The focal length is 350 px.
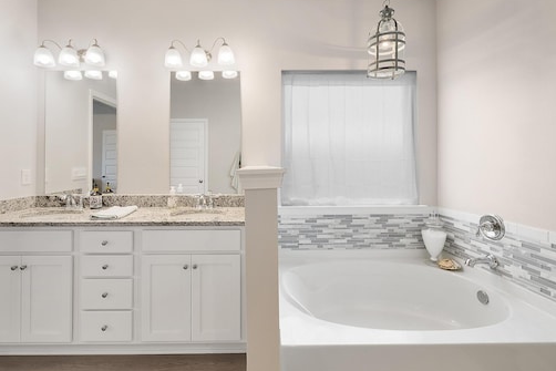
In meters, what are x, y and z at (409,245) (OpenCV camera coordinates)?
(1.00, 0.46, 2.72)

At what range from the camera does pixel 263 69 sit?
2693 mm

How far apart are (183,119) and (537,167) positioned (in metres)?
2.26

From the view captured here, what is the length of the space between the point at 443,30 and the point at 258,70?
1.41 meters

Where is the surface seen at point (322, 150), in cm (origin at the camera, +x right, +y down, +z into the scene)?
(35, -28, 275)

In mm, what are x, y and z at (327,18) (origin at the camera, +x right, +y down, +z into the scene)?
(372, -1283, 2716)

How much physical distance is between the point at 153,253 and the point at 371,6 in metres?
2.41

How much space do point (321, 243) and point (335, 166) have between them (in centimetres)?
61

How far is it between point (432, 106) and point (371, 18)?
2.72 ft

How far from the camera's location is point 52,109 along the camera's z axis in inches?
104

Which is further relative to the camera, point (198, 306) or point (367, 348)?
point (198, 306)

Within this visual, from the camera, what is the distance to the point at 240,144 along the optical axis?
2681mm

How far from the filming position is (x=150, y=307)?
2.07 meters

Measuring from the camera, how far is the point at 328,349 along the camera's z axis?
1.37 meters

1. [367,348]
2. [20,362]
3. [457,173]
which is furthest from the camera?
[457,173]

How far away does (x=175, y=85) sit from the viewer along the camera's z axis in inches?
105

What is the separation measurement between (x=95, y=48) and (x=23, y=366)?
2.19 metres

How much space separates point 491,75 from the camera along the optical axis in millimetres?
2185

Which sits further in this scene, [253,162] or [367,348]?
[253,162]

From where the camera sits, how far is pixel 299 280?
2.33 metres

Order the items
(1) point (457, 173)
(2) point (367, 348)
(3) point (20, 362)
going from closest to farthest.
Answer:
1. (2) point (367, 348)
2. (3) point (20, 362)
3. (1) point (457, 173)

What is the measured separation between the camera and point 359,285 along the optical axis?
2.48 meters
